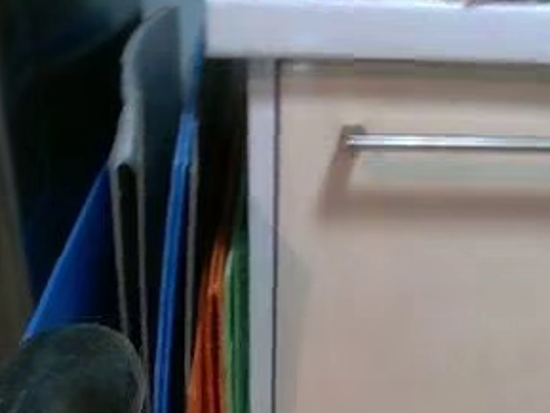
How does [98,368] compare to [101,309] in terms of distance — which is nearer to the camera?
[98,368]

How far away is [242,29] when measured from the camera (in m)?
0.516

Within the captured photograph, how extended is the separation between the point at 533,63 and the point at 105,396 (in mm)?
495

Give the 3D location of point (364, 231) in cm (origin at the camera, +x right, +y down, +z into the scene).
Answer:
(6.6, 1.9, 57.2)

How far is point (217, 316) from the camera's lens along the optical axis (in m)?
0.560

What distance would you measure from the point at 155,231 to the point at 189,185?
0.138 feet

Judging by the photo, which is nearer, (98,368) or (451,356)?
(98,368)

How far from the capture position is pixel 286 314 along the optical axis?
598 millimetres

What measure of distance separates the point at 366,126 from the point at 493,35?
102 millimetres

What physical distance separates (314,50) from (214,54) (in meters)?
0.067

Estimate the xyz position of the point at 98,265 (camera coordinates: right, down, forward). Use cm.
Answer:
(-11.1, 3.8, 48.8)

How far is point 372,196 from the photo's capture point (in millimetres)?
562

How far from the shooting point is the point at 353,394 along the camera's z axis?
628 mm

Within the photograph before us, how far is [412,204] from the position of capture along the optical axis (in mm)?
564

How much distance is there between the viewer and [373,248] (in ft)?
1.893

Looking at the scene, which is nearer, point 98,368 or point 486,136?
point 98,368

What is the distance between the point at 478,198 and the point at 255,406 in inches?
9.69

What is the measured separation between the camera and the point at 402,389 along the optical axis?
62.6 centimetres

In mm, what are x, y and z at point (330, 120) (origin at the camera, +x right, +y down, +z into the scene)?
(38, -58, 542)

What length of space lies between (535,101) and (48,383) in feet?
1.674

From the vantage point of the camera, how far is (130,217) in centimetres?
47.6
